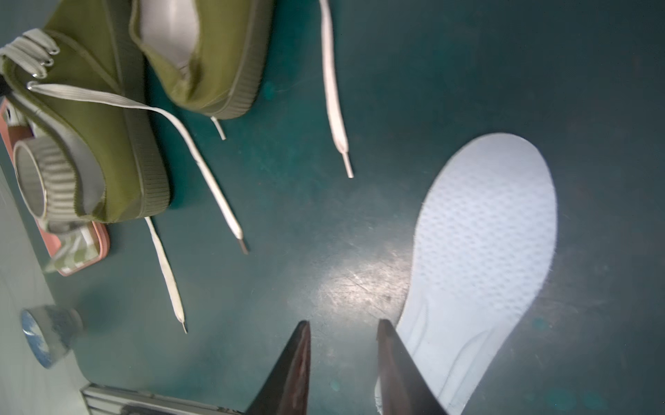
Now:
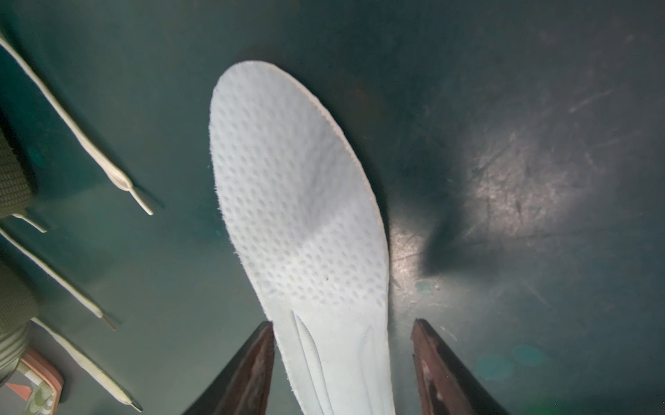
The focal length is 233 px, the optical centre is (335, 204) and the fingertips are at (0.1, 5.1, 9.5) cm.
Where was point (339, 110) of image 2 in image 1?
[560, 192]
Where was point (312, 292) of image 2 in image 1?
[453, 288]
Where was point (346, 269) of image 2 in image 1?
[495, 285]
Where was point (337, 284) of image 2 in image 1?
[479, 292]
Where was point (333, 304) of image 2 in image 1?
[465, 304]
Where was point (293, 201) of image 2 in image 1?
[483, 224]
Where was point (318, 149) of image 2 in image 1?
[531, 202]
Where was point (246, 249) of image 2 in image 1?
[422, 237]
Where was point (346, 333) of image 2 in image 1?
[461, 327]
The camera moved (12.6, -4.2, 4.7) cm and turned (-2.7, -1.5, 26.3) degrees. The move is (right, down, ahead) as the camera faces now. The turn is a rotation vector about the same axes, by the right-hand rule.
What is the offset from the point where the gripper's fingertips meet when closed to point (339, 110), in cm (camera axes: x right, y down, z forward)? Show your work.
In image 1: (560, 192)
Lens distortion: small
Corrected for the turn = (560, 192) rotated by (2.7, 1.5, -26.3) degrees = (543, 77)
Parallax in x = 543 - 339 = 204 px
Pixels from centre = 543 - 335 = 208 px
Depth = (focal length × move right - pixels from centre × move ahead) / parallax = (233 × 12.6 - 208 × 4.7) / 204 = (2935.8 - 977.6) / 204 = 1958.2 / 204 = 9.6 cm
Right of the camera ≈ 0.1 cm
Down from the camera ≈ -3.6 cm
From the fingertips = (right, down, depth) - fingertips = (0.1, -3.6, 9.6) - (0.1, 5.1, 9.5) = (0.0, -8.7, 0.1) cm
Between the fingers? no
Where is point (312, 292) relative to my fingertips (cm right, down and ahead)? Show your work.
In image 1: (453, 288)
Lens distortion: small
Corrected for the turn = (453, 288) rotated by (2.7, 1.5, -26.3) degrees = (482, 215)
Parallax in x = 482 - 312 = 170 px
Pixels from centre = 482 - 335 = 147 px
Depth = (focal length × move right - pixels from centre × move ahead) / parallax = (233 × 12.6 - 147 × 4.7) / 170 = (2935.8 - 690.9) / 170 = 2244.9 / 170 = 13.2 cm
Right of the camera ≈ -1.3 cm
Down from the camera ≈ 4.6 cm
From the fingertips = (right, down, depth) - fingertips = (-1.3, 4.6, 13.2) - (0.1, 5.1, 9.5) = (-1.4, -0.5, 3.7) cm
Between the fingers? no
